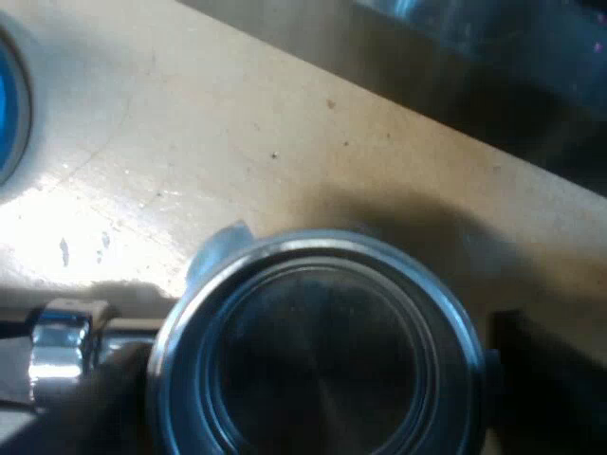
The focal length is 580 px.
### Could you estimate how far the basket @ 318,351 is from the camera in cm? Return JSON.
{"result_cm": 12.9}

### What's the z-distance of point 562,160 from the camera in cm? Return JSON.
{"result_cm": 13.3}

### Farther one, point 147,353 or point 76,173? Return JSON.
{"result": "point 76,173"}

